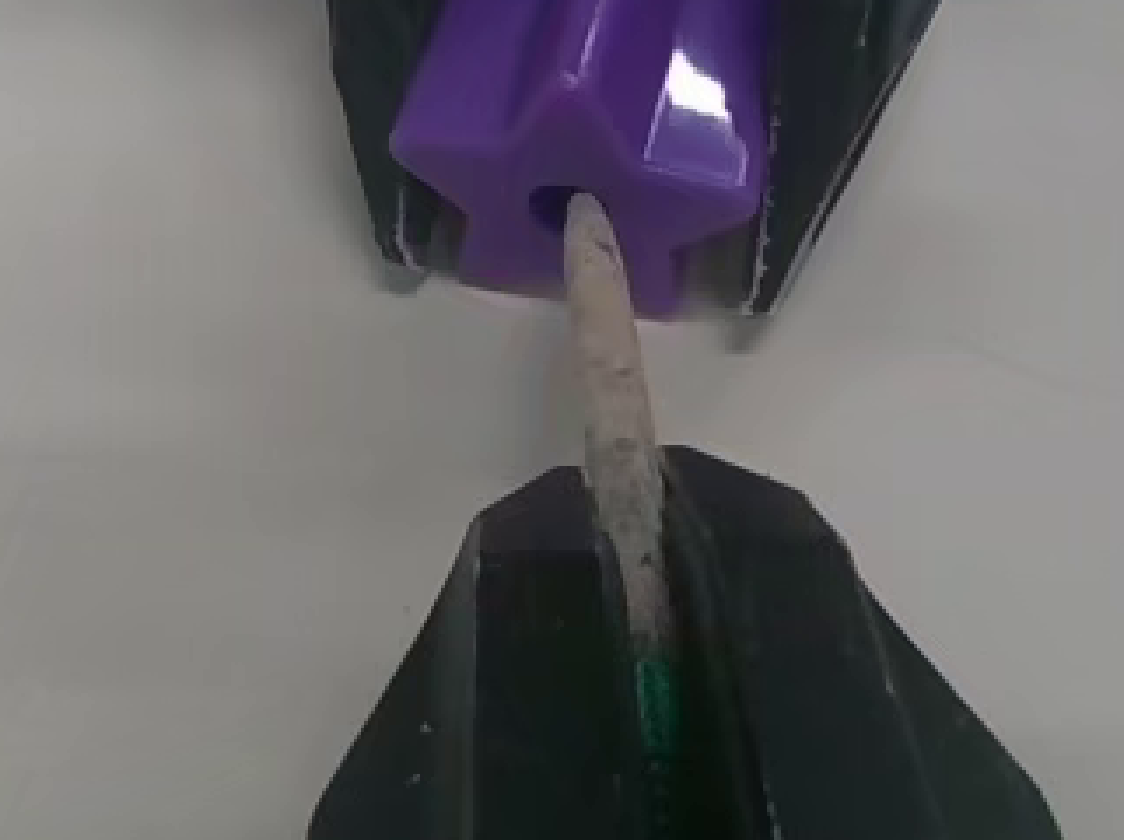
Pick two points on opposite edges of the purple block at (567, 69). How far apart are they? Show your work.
Actual span ≈ 3.0 cm
Edges: (428, 45), (769, 105)
Span in the image = √((769 - 428)² + (105 - 45)²) = 346 px
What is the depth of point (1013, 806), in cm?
6.4
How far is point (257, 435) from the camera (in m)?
0.127
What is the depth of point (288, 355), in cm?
13.1
